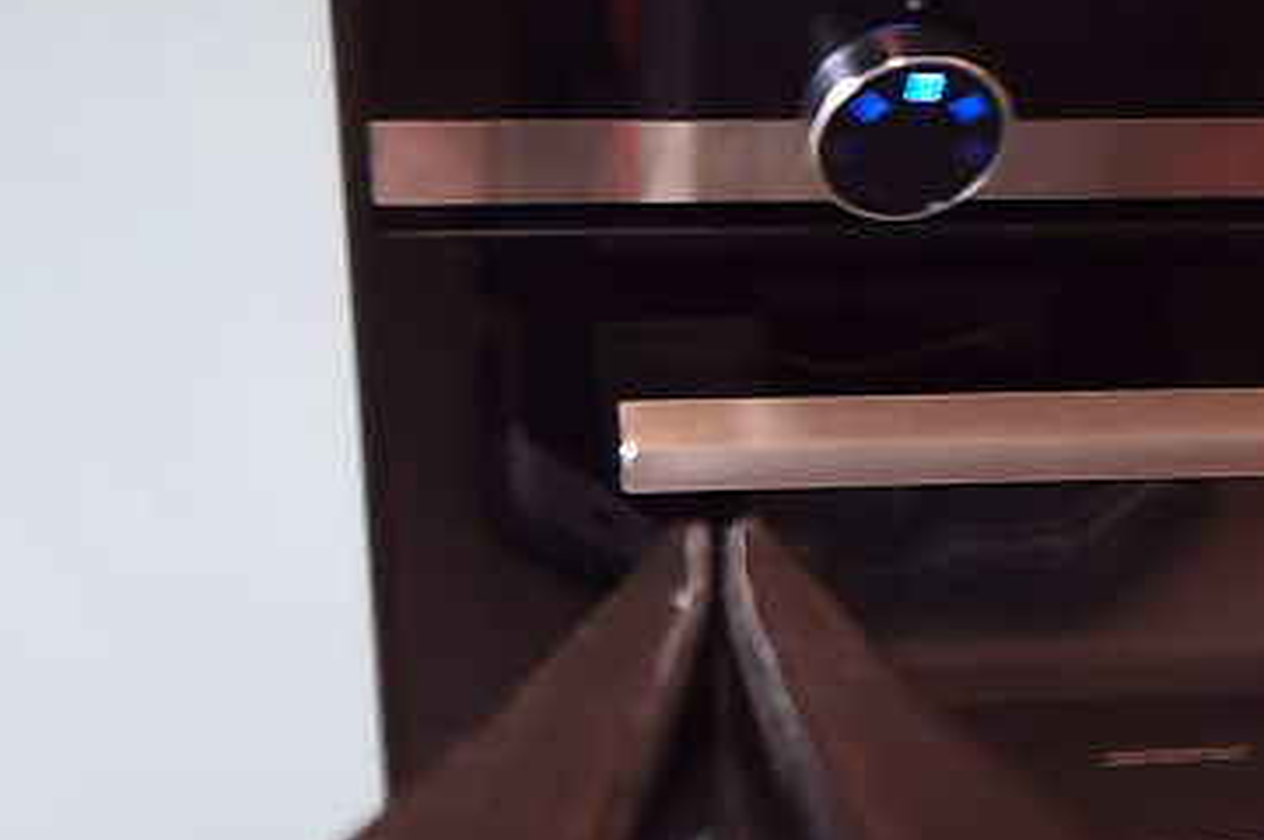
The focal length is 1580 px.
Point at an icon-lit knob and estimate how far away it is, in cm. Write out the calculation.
Position in the image: (912, 134)
Edges: (815, 167), (993, 78)
Apparent span = √((993 − 815)² + (167 − 78)²) = 199 px
Physical span ≈ 4.4 cm
Distance = focal length × physical span ÷ apparent span = 1580 × 4.4 ÷ 199 = 34.9 cm
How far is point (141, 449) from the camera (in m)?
0.386
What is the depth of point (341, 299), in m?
0.366
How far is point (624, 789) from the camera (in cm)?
8.8
